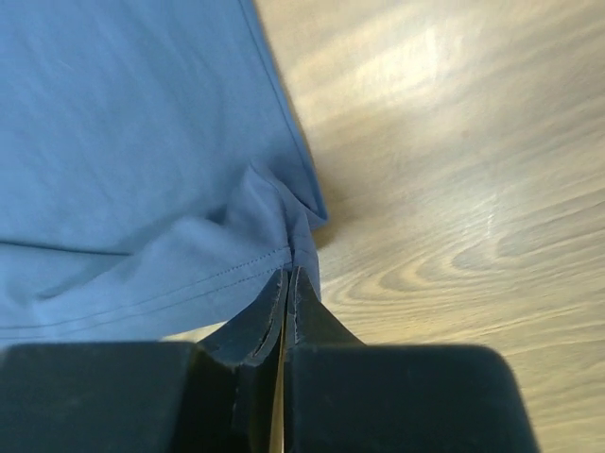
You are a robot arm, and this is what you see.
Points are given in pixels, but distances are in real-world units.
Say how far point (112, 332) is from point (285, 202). About 15.8 cm, straight-line.
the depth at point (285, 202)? 19.7 cm, roughly.
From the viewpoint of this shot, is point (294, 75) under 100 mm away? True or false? false
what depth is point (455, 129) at Its depth is about 18.6 cm.
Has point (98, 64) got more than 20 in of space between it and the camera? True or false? false
